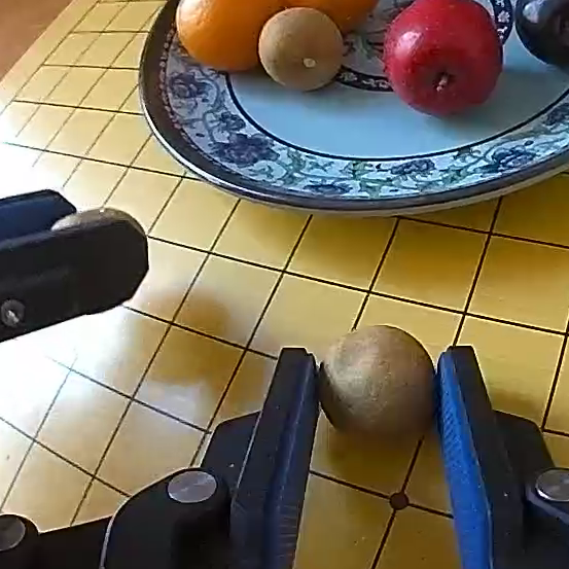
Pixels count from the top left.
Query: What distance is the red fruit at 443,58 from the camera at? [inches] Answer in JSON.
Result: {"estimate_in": 5.9}
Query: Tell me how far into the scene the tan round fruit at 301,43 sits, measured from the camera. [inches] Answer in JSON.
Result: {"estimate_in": 6.8}
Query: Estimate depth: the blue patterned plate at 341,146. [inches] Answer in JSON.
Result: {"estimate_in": 6.7}
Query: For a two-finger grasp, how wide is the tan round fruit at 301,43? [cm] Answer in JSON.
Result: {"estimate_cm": 2.4}
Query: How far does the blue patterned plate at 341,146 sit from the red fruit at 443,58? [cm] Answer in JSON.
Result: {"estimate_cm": 3.8}
